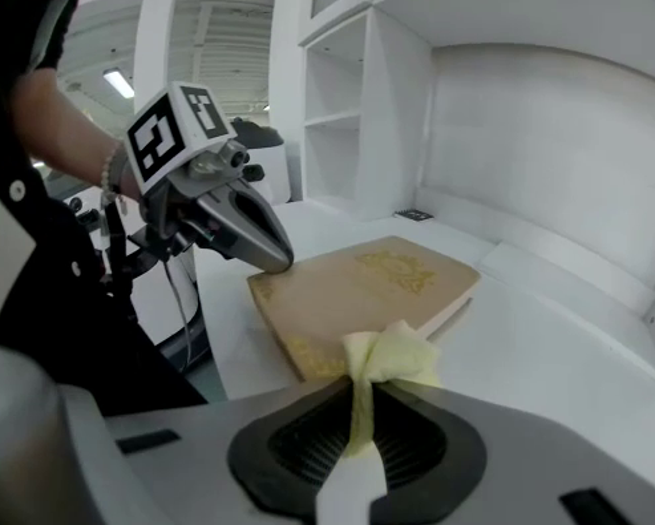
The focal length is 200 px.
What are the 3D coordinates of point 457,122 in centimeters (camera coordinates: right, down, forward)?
(33.5, -39.4, 42.0)

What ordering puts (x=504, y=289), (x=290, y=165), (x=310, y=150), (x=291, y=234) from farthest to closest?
(x=290, y=165)
(x=310, y=150)
(x=291, y=234)
(x=504, y=289)

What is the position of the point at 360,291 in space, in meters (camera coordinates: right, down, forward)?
(0.030, 0.026, 0.177)

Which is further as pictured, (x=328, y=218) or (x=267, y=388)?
(x=328, y=218)

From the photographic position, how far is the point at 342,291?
0.18 metres

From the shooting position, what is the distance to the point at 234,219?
0.17 m

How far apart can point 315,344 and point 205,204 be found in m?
0.14

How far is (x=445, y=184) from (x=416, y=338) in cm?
57.0

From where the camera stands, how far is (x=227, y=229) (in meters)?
0.17

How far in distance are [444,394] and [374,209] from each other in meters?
0.48

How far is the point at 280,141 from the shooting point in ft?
3.17

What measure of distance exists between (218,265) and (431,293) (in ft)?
1.07

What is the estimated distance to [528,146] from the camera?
290 millimetres

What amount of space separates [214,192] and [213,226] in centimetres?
3.2

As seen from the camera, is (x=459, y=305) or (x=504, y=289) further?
(x=504, y=289)

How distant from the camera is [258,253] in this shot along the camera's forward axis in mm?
187

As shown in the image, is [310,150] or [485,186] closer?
[485,186]

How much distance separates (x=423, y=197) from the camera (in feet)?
1.83

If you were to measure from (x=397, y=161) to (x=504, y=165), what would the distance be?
272 mm

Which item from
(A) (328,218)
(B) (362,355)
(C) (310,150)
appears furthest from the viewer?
(C) (310,150)

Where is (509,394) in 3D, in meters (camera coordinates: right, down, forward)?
(0.158, 0.116, 0.110)

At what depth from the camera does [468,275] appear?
189 mm

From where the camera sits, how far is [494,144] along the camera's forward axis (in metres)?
0.36
